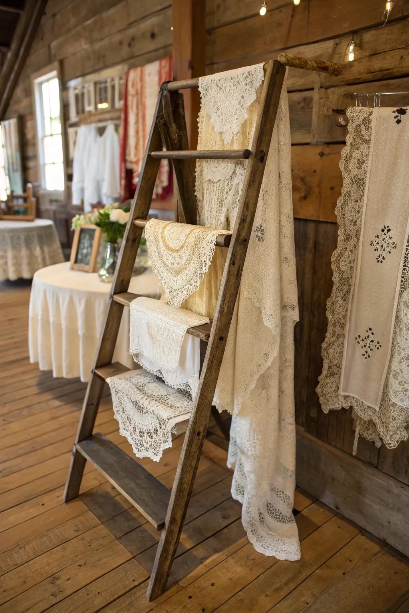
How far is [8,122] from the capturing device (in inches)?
235

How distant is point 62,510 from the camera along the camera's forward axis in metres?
1.78

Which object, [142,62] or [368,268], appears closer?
[368,268]

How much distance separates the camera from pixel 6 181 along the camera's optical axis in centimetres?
647

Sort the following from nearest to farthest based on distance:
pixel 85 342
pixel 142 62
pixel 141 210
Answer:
pixel 141 210, pixel 85 342, pixel 142 62

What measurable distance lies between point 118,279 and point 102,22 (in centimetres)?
294

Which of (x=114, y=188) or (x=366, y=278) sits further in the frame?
(x=114, y=188)

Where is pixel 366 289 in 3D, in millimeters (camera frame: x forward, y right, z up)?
(1499, 519, 56)

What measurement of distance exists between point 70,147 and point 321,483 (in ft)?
13.1

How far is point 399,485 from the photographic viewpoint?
1.62 metres

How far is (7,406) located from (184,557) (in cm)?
142

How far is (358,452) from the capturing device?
1.75 meters

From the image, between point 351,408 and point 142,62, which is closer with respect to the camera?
point 351,408

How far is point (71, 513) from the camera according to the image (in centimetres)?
177

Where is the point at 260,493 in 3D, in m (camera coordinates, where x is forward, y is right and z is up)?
(1.66, 0.20, -0.66)

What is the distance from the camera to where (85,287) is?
7.88ft

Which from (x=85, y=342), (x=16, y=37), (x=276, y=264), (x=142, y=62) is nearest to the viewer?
(x=276, y=264)

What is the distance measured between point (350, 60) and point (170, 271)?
877 millimetres

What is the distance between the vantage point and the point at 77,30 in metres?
4.08

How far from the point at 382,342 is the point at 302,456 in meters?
0.70

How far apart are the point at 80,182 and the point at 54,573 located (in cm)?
351

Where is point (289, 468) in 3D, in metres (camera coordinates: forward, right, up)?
(1.65, 0.30, -0.57)

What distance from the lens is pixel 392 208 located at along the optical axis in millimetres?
1399
